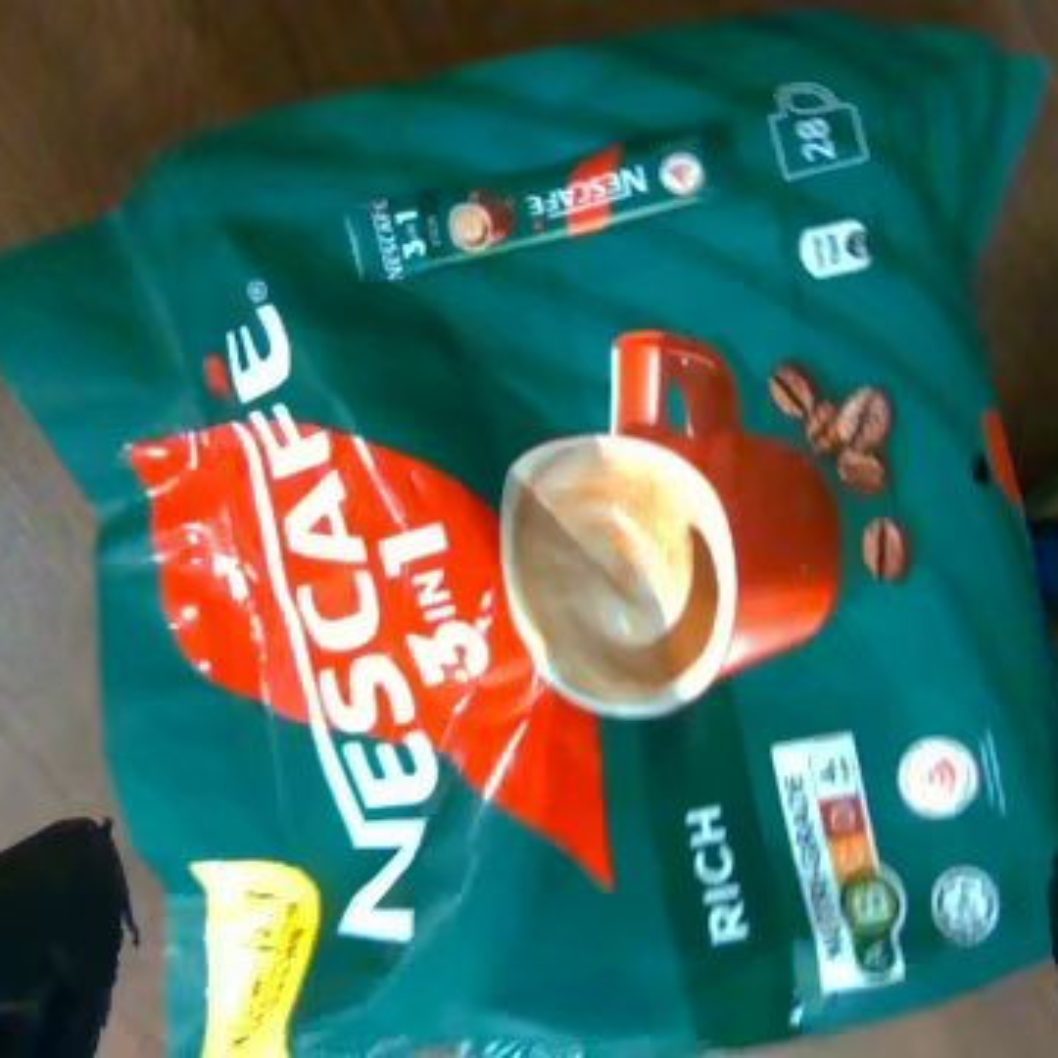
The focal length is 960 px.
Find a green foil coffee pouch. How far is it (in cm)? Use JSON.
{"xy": [495, 368], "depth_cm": 18.5}
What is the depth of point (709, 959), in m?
0.182
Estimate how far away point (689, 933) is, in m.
0.182
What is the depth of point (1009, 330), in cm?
25.2
